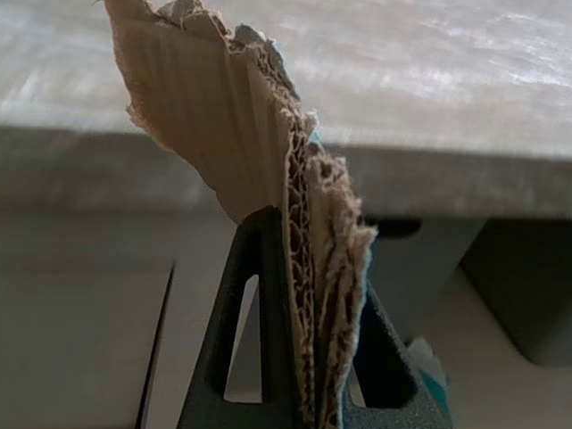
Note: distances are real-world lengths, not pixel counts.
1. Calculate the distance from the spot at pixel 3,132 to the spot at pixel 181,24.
0.089 metres.
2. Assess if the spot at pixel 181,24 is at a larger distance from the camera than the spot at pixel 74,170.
No.
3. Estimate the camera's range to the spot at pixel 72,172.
0.204 metres.
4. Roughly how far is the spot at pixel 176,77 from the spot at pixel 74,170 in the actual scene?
0.082 metres.
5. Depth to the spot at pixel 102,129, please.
0.198 metres.
